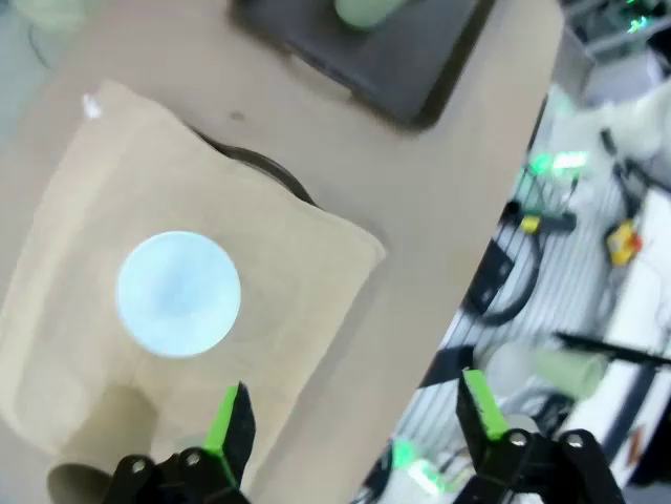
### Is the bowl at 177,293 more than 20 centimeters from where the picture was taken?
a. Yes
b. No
a.

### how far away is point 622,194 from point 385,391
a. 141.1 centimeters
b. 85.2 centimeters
b.

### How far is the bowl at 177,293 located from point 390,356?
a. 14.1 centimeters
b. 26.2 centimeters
b.

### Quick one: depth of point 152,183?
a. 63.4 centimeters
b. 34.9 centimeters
b.

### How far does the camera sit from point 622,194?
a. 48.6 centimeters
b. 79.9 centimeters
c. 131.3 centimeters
b.

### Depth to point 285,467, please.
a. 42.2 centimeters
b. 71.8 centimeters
a.

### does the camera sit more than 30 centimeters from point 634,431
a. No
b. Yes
b.

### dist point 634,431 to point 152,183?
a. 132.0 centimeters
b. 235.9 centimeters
a.

